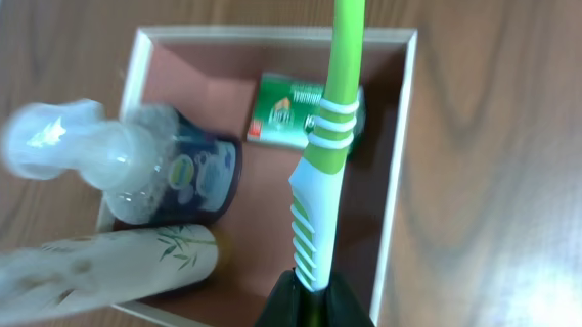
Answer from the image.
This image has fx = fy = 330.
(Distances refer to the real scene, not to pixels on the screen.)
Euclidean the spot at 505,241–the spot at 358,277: 0.111 m.
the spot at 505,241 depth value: 0.232 m.
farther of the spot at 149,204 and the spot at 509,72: The spot at 509,72.
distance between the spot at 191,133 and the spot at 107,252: 0.090 m.
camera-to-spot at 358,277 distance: 0.259 m.
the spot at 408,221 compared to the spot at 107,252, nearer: The spot at 107,252.
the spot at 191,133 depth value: 0.230 m.
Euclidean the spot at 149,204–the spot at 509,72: 0.276 m.
